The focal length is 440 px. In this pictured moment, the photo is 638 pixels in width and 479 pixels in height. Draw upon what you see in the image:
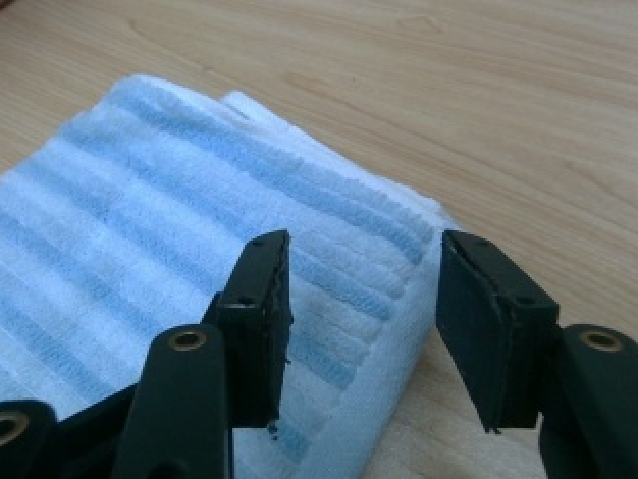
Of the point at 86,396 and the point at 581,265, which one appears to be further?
the point at 581,265

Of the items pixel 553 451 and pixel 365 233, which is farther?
pixel 365 233

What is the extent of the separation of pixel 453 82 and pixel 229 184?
0.350 feet

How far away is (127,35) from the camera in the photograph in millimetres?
212

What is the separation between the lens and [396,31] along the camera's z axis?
20.1 cm

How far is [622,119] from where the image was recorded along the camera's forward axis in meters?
0.166

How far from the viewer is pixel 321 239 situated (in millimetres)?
120

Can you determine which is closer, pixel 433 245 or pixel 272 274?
pixel 272 274

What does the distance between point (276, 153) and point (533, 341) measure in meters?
0.091

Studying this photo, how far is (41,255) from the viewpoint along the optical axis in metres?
0.127

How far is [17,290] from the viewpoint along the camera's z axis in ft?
0.398

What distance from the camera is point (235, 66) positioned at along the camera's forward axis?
195 millimetres

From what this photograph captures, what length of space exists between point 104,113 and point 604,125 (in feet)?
0.595

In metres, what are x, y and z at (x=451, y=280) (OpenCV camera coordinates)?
(0.027, 0.008, 0.091)

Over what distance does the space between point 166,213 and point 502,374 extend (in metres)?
0.102

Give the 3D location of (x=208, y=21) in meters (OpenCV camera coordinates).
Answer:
(-0.053, -0.106, 0.214)

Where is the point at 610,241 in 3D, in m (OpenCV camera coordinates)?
(0.093, 0.001, 0.139)

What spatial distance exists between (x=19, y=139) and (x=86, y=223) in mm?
78

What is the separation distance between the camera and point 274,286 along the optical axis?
0.261 feet

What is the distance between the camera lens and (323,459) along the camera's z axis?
95mm

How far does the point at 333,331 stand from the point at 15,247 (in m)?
0.095

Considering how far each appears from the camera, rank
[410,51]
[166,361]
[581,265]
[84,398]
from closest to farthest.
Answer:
[166,361] < [84,398] < [581,265] < [410,51]

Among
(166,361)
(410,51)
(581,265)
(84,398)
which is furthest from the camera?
(410,51)
